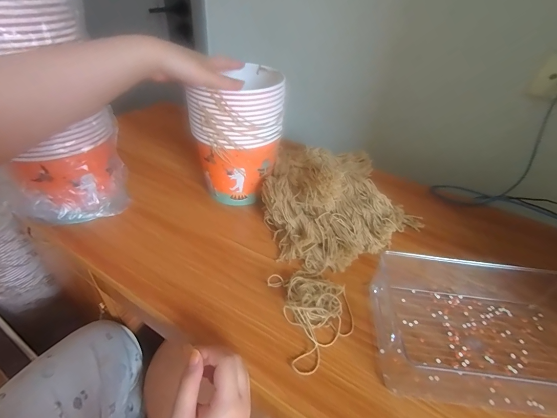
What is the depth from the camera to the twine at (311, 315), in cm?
39.9
